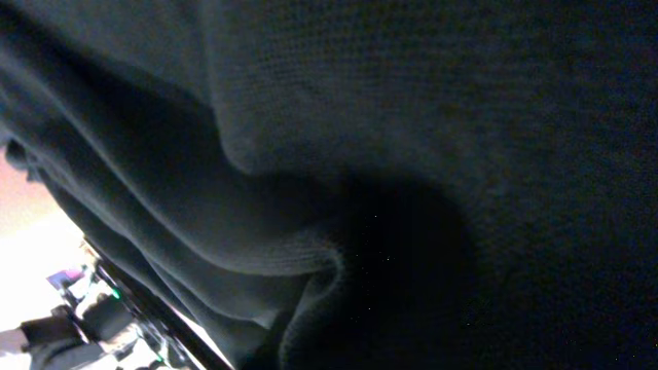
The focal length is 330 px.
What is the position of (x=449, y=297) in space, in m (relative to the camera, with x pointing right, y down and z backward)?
(0.024, 0.022, -0.065)

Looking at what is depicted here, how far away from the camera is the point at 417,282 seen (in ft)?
0.220

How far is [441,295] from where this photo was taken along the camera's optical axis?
66 mm

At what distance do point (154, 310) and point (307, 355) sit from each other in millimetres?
501

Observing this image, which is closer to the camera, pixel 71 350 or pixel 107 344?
pixel 71 350

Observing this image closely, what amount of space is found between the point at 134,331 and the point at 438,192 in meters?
0.640

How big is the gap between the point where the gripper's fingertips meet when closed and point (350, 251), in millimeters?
32

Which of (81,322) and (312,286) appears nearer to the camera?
(312,286)

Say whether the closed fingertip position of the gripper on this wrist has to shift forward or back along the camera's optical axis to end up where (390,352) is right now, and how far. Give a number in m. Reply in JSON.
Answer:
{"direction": "back", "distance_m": 0.031}

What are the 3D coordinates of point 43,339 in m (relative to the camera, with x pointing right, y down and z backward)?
(-0.385, 0.213, -0.451)

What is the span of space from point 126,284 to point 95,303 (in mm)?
56

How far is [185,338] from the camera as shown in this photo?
44.7 centimetres

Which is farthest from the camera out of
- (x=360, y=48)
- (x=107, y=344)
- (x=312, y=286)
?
(x=107, y=344)

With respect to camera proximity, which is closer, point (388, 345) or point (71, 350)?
point (388, 345)

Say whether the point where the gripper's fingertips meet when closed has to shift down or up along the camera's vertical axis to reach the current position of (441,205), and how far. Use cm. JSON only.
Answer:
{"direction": "up", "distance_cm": 3.1}

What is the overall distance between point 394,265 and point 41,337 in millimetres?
587

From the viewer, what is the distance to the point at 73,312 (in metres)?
0.508

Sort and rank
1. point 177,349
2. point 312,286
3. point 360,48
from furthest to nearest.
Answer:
1. point 177,349
2. point 312,286
3. point 360,48

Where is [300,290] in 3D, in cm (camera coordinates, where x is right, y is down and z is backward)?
(-0.7, 3.0, -9.4)

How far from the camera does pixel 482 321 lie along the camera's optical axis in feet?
0.207

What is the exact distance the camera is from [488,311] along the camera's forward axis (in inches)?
2.47

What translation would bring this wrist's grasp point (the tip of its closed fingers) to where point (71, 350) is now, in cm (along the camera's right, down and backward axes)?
(-36.2, 20.3, -37.6)

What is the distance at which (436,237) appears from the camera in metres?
0.065

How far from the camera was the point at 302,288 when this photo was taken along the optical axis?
94 millimetres

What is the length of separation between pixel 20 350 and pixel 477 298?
1.935 ft

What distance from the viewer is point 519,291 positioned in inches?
2.37

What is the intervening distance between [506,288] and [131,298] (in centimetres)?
58.3
